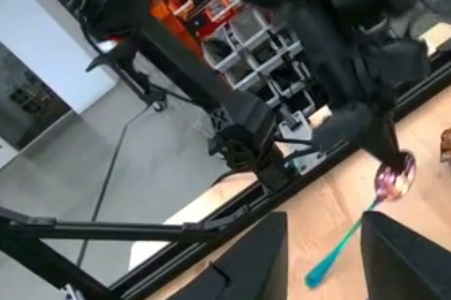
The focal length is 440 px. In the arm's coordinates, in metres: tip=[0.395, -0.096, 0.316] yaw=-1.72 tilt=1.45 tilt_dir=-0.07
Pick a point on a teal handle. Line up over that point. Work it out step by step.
Teal handle: at (315, 276)
Where the gripper would land: below the picture
Gap right in the picture ≈ -0.156 m
Gap up in the picture ≈ 0.307 m
Picture right, in the arm's axes = (cos(yaw), sin(yaw)) = (cos(-1.72), sin(-1.72)) = (-0.149, -0.989)
Picture up, in the arm's axes = (-sin(yaw), cos(yaw)) = (0.989, -0.149)
Move = gap right · picture right + gap up · picture up = -0.156 · (-0.149, -0.989) + 0.307 · (0.989, -0.149) = (0.327, 0.109) m
New position = tip + move = (0.395, -0.096) + (0.327, 0.109) = (0.722, 0.013) m
Length of the move = √(0.327² + 0.109²) = 0.345 m
Lined up before the move (within 0.02 m)? 0.345 ≥ 0.02, so no
